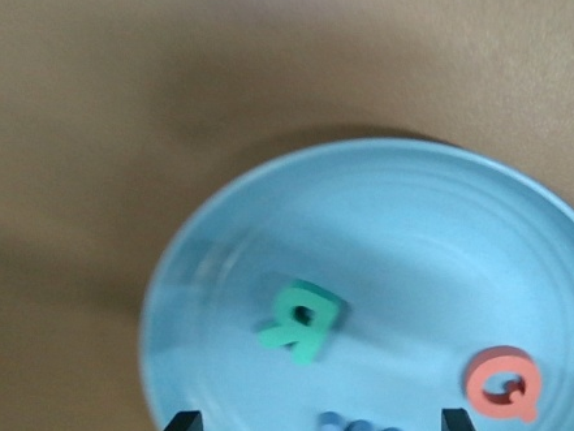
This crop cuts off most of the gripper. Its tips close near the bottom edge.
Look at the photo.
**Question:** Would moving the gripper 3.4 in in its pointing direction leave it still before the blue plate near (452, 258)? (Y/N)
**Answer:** N

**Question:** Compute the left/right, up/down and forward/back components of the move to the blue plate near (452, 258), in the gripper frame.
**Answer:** right 5.0 cm; up 4.8 cm; forward 4.4 cm

